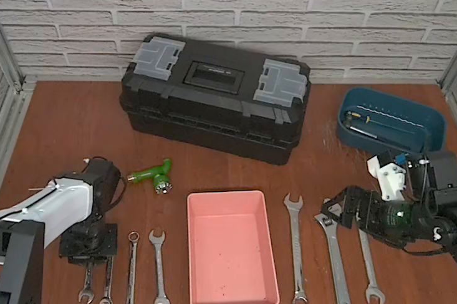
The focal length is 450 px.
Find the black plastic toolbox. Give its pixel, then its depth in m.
(177, 90), 0.972 m
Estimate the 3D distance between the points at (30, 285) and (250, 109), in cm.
57.6
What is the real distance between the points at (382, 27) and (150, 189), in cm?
70.3
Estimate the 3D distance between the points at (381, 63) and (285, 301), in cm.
70.0
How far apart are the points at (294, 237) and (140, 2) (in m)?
0.644
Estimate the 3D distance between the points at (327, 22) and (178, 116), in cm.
45.3
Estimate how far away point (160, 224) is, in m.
0.972
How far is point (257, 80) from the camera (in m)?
0.985
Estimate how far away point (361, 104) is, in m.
1.164
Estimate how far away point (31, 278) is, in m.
0.481
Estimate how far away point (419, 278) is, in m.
0.894
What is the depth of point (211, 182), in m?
1.028
